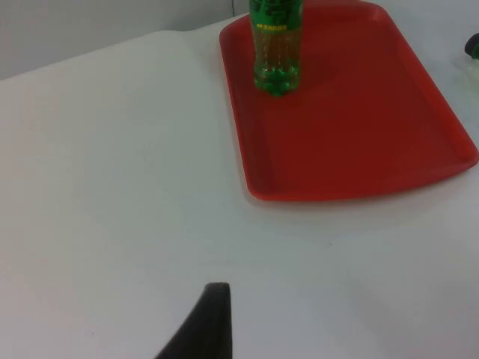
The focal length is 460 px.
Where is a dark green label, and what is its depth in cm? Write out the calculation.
Pixel: (272, 15)
Edges: (251, 16), (301, 16)
Span in pixels = 301 − 251 = 50 px
Real span ≈ 5.9 cm
Distance from the camera = focal length × real span / span in pixels = 460 × 5.9 / 50 = 54.3 cm
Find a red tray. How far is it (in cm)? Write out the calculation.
Pixel: (368, 127)
Edges: (235, 118), (432, 81)
Span in pixels = √((432 − 235)² + (118 − 81)²) = 200 px
Real span ≈ 25.8 cm
Distance from the camera = focal length × real span / span in pixels = 460 × 25.8 / 200 = 59.3 cm
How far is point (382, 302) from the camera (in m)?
0.417
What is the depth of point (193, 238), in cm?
47.7
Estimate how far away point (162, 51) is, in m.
0.703
